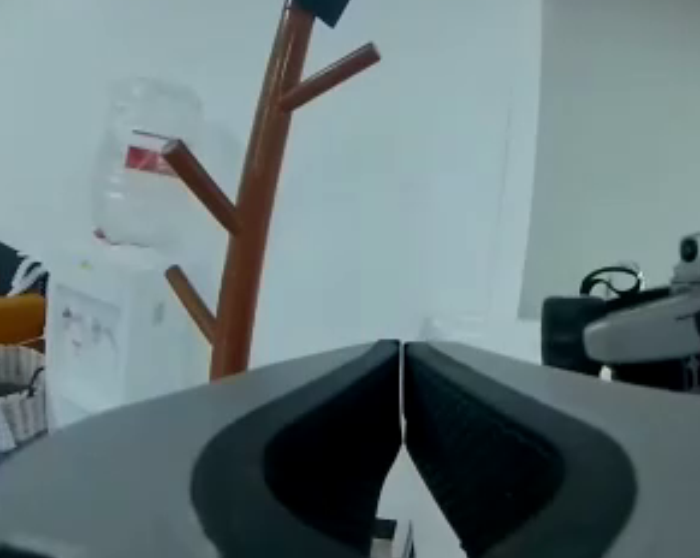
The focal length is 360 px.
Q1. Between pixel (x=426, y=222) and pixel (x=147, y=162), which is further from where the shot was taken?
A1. Pixel (x=426, y=222)

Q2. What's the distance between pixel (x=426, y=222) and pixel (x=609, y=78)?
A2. 98.1 cm

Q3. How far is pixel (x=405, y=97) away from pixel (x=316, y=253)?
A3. 56.0 cm

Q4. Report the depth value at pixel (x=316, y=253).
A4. 110.5 cm

